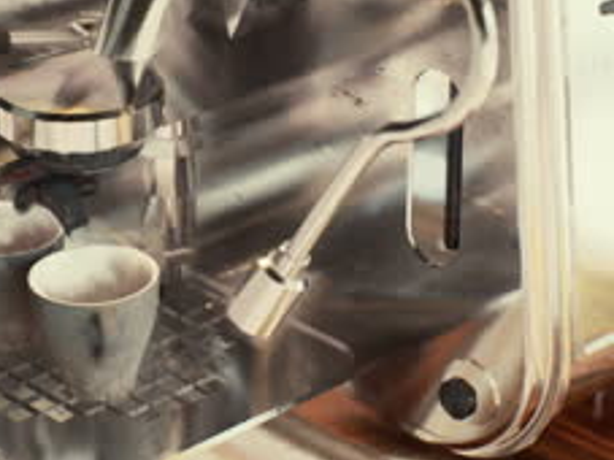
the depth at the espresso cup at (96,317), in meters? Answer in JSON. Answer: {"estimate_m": 1.52}
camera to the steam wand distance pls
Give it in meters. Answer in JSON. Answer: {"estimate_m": 1.45}
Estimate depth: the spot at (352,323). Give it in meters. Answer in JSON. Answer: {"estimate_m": 1.56}
